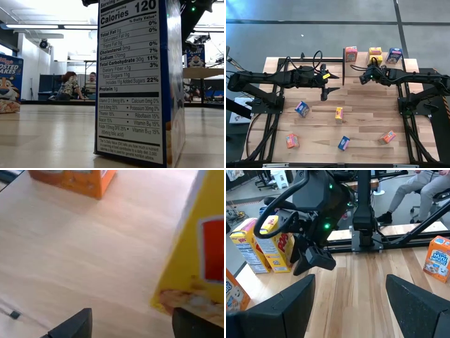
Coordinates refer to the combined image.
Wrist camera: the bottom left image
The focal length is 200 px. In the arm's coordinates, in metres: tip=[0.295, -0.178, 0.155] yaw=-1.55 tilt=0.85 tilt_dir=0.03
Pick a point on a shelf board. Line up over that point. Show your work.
Shelf board: at (69, 250)
Where the gripper would land: (133, 325)
Offset right in the picture ≈ -0.046 m
Offset up in the picture ≈ 0.057 m
Picture right, in the arm's axes = (cos(yaw), sin(yaw)) = (cos(-1.55), sin(-1.55)) = (0.021, -1.000)
Picture up, in the arm's axes = (-sin(yaw), cos(yaw)) = (1.000, 0.021)
Move = offset right × picture right + offset up × picture up = -0.046 × (0.021, -1.000) + 0.057 × (1.000, 0.021) = (0.056, 0.047) m
Target = tip + move = (0.295, -0.178) + (0.056, 0.047) = (0.351, -0.131) m
Distance to move = √(0.056² + 0.047²) = 0.073 m
Already lined up (within 0.02 m)? 0.073 ≥ 0.02, so no
